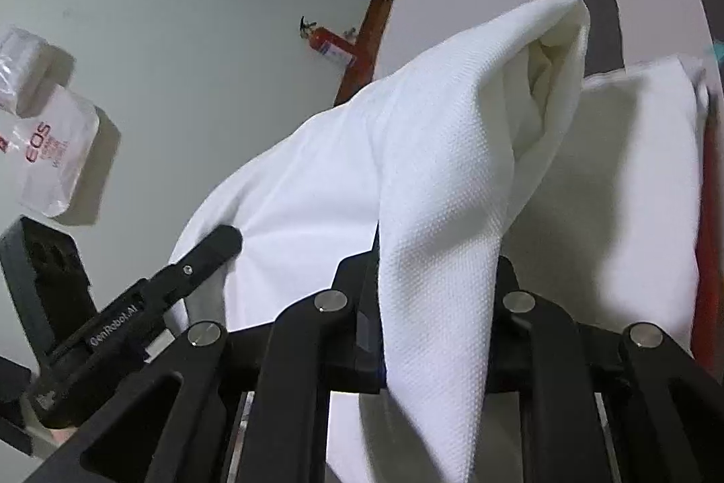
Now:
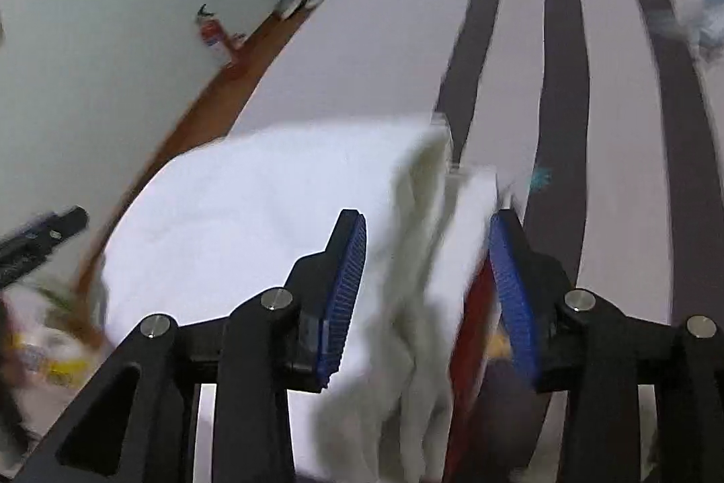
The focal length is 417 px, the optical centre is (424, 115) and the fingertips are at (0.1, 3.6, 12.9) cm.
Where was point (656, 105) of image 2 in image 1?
out of view
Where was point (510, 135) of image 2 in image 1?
[671, 12]
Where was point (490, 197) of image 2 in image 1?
[686, 95]
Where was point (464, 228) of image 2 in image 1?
[664, 139]
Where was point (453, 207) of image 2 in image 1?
[633, 116]
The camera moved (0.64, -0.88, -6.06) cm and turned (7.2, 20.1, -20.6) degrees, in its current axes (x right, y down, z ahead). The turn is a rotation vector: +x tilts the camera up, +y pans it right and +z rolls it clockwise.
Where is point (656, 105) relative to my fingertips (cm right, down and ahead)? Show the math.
Same point in image 1: out of view, so can't triangulate
Estimated depth ≈ 28.4 cm
Right of the camera ≈ 17.8 cm
Down from the camera ≈ -0.7 cm
From the fingertips = (right, down, depth) − fingertips = (17.8, -0.7, 28.4) − (0.1, 3.6, 12.9) = (17.7, -4.3, 15.5) cm
Is that point where the fingertips would close? no
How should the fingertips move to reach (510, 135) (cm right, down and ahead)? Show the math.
Same point in image 1: (671, 12)
Lens distortion: too large to triangulate
Estimated depth ≈ 32.0 cm
Right of the camera = (x − centre x) × depth / focal length = (510 − 424) × 32.0 / 417 = 6.6 cm
Down from the camera = (y − centre y) × depth / focal length = (135 − 115) × 32.0 / 417 = 1.5 cm
From the fingertips = (right, down, depth) − fingertips = (6.6, 1.5, 32.0) − (0.1, 3.6, 12.9) = (6.5, -2.1, 19.1) cm
Is that point where the fingertips would close? no
